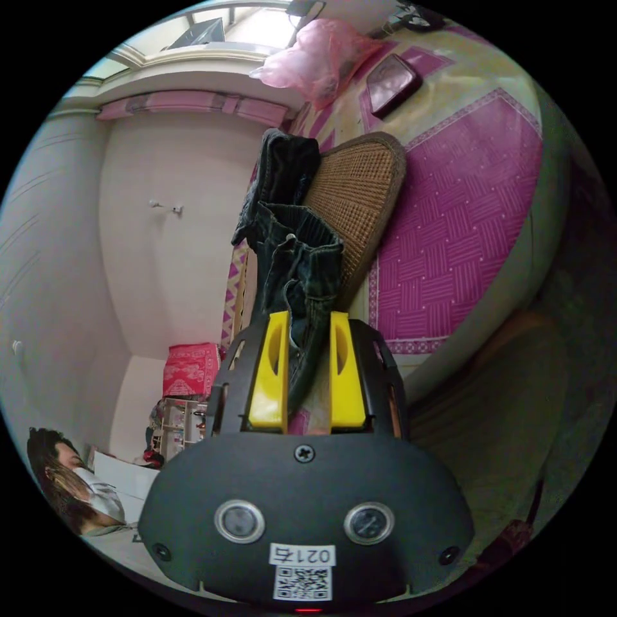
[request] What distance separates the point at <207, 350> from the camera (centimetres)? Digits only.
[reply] 281.8
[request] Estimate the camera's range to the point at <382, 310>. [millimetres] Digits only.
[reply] 156
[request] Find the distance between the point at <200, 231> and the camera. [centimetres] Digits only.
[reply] 178.5
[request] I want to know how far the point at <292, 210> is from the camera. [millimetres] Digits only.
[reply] 346
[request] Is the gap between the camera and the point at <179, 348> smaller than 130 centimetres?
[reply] No
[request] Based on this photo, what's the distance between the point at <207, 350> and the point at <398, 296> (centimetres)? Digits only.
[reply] 329.3
